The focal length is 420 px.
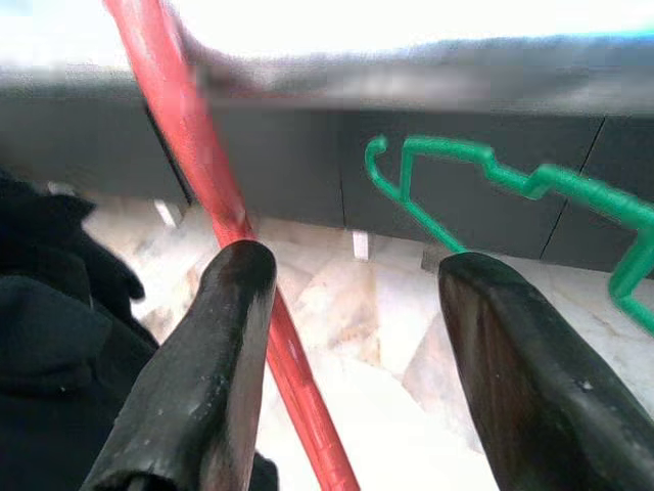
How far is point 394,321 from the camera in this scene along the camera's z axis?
971 mm

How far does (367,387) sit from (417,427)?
4.97 inches

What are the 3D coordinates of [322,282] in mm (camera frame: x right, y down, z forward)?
(-13, 98, 1064)

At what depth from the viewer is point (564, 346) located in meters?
0.062

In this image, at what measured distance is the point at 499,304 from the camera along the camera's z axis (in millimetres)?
72

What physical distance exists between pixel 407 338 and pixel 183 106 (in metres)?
0.918

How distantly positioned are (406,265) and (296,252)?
298 millimetres

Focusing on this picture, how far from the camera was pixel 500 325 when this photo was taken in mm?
70

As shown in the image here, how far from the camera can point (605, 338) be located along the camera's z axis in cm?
89.6

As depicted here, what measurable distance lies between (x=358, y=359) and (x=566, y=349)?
0.891 m

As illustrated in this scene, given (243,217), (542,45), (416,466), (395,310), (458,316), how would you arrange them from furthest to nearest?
1. (395,310)
2. (416,466)
3. (243,217)
4. (458,316)
5. (542,45)

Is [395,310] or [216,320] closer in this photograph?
[216,320]

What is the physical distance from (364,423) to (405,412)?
0.086 meters

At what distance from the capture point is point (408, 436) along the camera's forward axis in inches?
31.71

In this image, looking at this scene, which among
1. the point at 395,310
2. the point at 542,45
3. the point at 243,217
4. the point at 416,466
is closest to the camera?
the point at 542,45

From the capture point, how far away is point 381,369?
0.898 meters

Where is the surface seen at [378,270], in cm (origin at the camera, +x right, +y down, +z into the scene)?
(13.3, 6.7, 107.5)

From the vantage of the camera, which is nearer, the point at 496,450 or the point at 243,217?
the point at 496,450

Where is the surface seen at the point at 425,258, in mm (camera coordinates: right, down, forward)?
(258, 35, 1086)

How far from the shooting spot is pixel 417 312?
98.2 centimetres

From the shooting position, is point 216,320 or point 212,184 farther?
point 212,184

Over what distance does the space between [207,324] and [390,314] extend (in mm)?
947

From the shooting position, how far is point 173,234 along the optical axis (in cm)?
123.3
